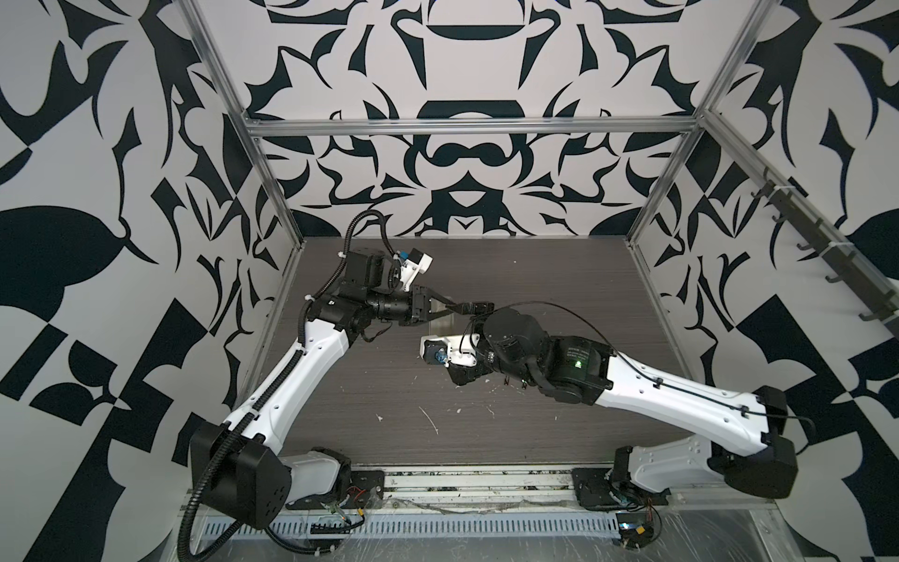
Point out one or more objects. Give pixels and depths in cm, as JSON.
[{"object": "aluminium frame back bar", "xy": [464, 127], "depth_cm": 95.7}]
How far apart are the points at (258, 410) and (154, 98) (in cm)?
68.3
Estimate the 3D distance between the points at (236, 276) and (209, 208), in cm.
19.8
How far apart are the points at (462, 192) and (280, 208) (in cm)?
58.7
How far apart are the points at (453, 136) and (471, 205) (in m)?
0.249
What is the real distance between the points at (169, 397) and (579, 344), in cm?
78.7
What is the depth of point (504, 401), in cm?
88.1
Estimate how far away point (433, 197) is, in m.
1.159
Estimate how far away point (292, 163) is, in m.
1.043
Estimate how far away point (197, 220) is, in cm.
79.6
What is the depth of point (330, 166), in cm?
105.9
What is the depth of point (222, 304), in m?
0.882
